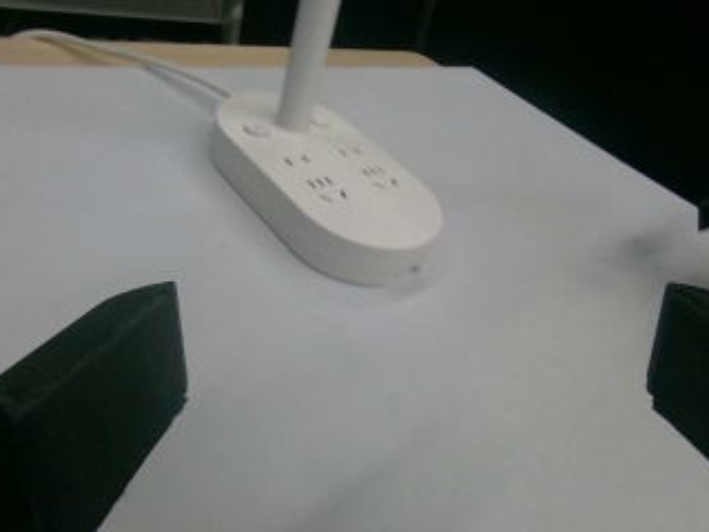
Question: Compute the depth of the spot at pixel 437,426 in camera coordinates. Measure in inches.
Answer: Looks like 8.7 in.

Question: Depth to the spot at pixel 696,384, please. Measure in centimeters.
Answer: Somewhere near 7.4 cm.

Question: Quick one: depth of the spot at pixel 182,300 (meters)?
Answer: Roughly 0.232 m.

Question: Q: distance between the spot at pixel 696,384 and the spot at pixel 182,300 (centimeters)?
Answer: Just about 20.9 cm.

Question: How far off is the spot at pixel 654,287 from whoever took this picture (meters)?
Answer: That's 0.374 m.

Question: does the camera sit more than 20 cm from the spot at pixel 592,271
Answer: Yes

